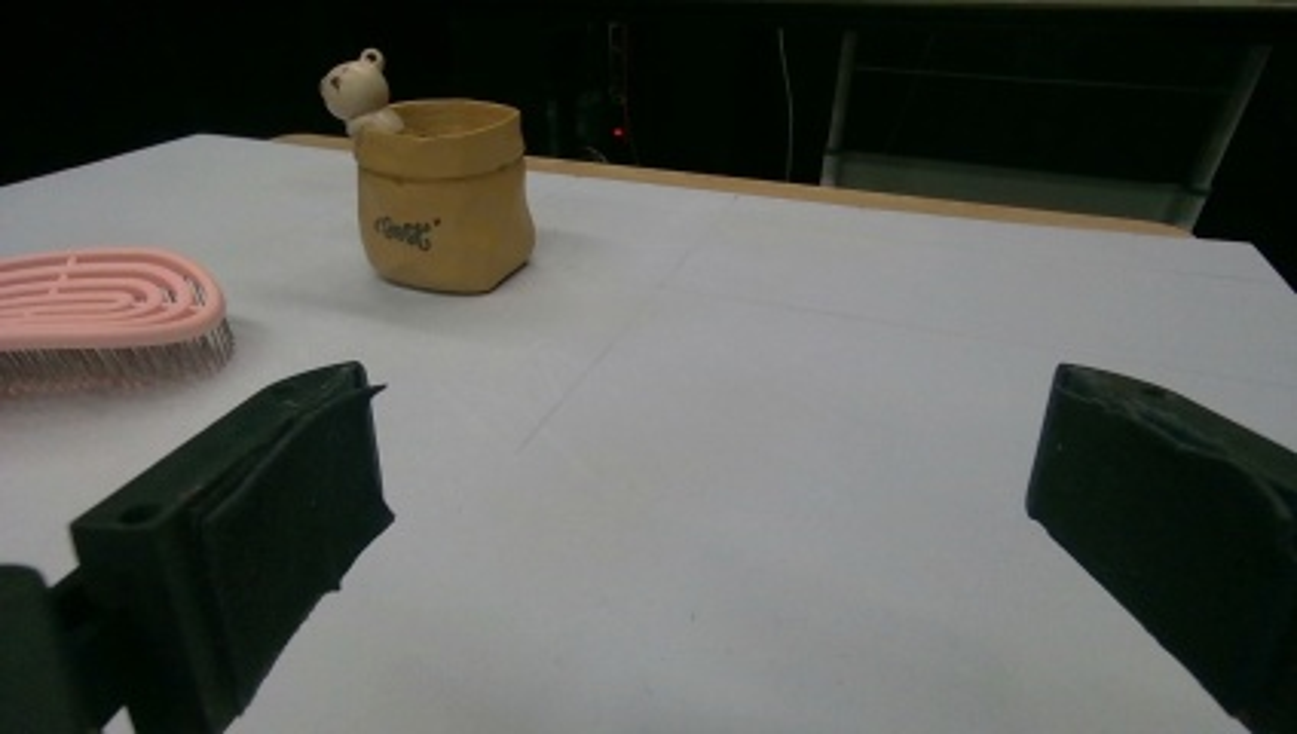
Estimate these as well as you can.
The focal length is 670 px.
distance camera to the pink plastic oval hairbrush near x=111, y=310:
250 mm
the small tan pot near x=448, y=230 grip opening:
77 mm
